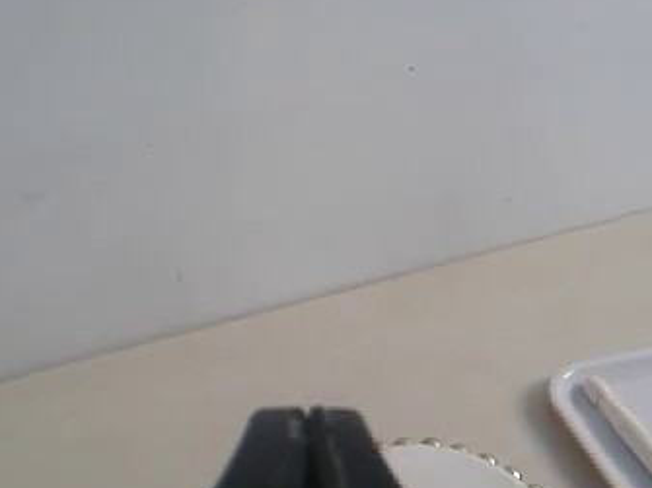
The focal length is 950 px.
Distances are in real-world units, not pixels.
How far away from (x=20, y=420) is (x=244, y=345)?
14.9cm

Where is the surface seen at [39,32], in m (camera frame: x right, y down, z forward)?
(-0.145, -0.108, 0.482)

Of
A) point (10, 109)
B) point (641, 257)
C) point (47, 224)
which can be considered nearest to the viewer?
point (10, 109)

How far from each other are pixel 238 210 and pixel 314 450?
507mm

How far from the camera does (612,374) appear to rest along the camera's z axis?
62.2 cm

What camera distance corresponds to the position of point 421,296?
0.690 m

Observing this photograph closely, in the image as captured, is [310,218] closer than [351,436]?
No

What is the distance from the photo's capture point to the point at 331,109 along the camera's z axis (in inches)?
23.26

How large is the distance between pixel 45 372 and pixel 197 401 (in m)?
0.101

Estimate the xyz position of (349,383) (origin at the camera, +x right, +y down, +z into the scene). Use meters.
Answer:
(0.015, 0.090, 0.614)

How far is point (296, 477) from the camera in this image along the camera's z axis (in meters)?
0.097

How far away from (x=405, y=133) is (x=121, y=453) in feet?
0.882

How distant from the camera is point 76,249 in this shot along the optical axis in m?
0.569

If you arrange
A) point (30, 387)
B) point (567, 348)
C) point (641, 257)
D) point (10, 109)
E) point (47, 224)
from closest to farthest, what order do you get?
point (10, 109) < point (47, 224) < point (30, 387) < point (567, 348) < point (641, 257)

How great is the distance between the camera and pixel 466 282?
2.313ft

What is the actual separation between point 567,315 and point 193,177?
0.936ft

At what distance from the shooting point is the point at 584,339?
0.659m

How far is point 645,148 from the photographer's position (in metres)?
0.740

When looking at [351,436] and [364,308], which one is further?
[364,308]

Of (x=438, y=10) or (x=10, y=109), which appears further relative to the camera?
(x=438, y=10)

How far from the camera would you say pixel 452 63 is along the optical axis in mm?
610

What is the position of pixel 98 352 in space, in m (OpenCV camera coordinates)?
(-0.148, 0.071, 0.623)

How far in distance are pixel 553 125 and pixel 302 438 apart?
609 mm
